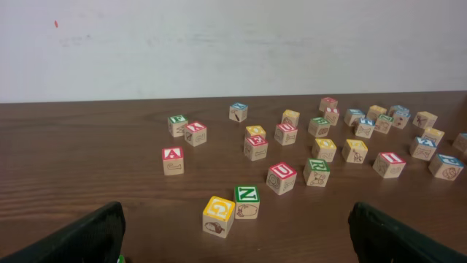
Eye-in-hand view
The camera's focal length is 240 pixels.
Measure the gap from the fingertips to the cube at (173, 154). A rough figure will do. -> roughly 28 cm
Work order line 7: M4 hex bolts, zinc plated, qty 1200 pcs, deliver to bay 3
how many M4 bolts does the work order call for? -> 1200 pcs
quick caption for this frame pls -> Lots of small lettered blocks are scattered over a dark wooden surface, with dark gripper fingers at the bottom of the view.
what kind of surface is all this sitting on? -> A dark brown wood-look surface with a plain pale wall behind it.
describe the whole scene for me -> Small lettered blocks in red, green, blue and yellow are spread over a dark brown surface, with more of them towards the right. Two dark gripper fingers reach in from the lower left and lower right. A plain light grey wall fills the background.
